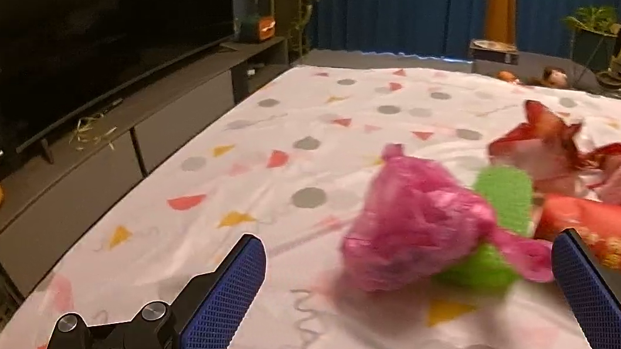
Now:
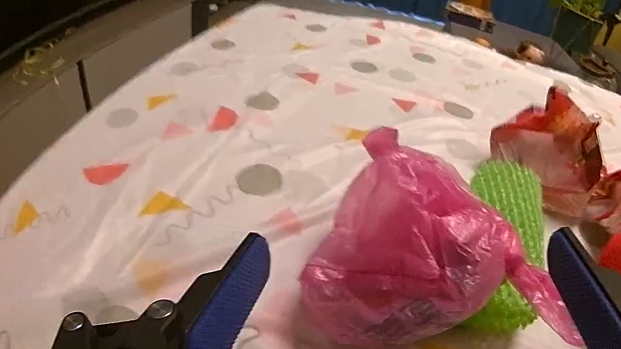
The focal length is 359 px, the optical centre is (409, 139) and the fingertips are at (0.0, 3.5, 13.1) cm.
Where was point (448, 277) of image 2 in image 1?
[432, 229]
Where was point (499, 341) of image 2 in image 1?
[494, 296]
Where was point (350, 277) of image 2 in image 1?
[373, 242]
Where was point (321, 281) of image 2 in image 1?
[353, 248]
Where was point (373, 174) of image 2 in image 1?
[384, 173]
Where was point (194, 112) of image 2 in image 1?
[252, 155]
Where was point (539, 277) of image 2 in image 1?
[511, 236]
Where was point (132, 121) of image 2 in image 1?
[202, 165]
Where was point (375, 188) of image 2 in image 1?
[386, 181]
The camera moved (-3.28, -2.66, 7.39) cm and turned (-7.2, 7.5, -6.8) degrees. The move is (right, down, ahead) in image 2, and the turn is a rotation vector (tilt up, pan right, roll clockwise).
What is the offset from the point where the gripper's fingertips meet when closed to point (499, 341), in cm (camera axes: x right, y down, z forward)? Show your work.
Same point in image 1: (494, 296)
Lens distortion: too large to triangulate
Estimated depth ≈ 16.8 cm
Right of the camera ≈ 5.0 cm
Down from the camera ≈ 11.0 cm
From the fingertips = (right, down, depth) − fingertips = (5.0, 11.0, 16.8) − (0.0, 3.5, 13.1) = (5.0, 7.5, 3.7) cm
Between the fingers? no
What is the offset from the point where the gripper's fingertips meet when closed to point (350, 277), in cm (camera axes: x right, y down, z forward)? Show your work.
Same point in image 1: (373, 242)
Lens distortion: small
Corrected for the turn = (373, 242) rotated by (7.2, -7.5, 6.8) degrees = (317, 189)
Shift in y = 189 − 277 = -88 px
Pixels from centre = 189 − 139 = 50 px
Depth = (focal length × move down − pixels from centre × move ahead) / shift = (359 × (-2.66) − 50 × 7.39) / (-88) = (-954.94 − 369.5) / (-88) = -1324.44 / (-88) = 15.1 cm
Right of the camera ≈ -2.6 cm
Down from the camera ≈ 6.2 cm
From the fingertips = (right, down, depth) − fingertips = (-2.6, 6.2, 15.1) − (0.0, 3.5, 13.1) = (-2.6, 2.7, 2.0) cm
Between the fingers? no
